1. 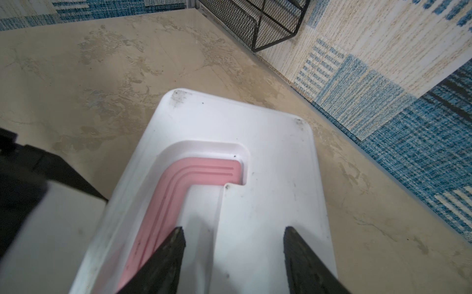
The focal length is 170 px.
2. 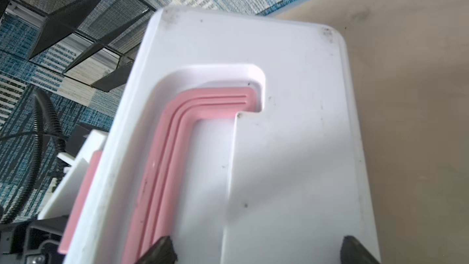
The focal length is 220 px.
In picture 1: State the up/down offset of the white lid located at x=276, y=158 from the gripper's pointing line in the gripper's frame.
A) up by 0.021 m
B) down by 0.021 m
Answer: A
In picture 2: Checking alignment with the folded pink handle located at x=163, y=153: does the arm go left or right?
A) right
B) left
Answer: B
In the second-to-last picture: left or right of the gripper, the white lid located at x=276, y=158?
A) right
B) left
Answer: A
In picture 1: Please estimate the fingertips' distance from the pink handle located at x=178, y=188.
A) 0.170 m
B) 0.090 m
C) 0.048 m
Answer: C
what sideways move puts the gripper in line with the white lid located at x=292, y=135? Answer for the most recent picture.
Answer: right by 0.020 m
